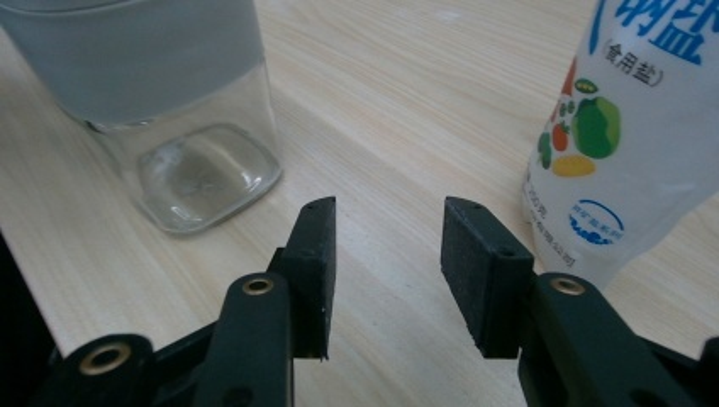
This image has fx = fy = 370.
(1) The point at [172, 139] further away than the point at [323, 63]?
Solution: no
(2) Of the point at [119, 273] and the point at [399, 143], which lies nearer to the camera?
Solution: I'd say the point at [119, 273].
(3) What's the as-the-crow-flies distance from the point at [399, 143] to the point at [341, 22]? No need to be exact.
Solution: That's roughly 6 in.
(4) Tell me the distance from the camera to the point at [652, 312]. No need to be exact.
Solution: The camera is 6 in from the point at [652, 312].
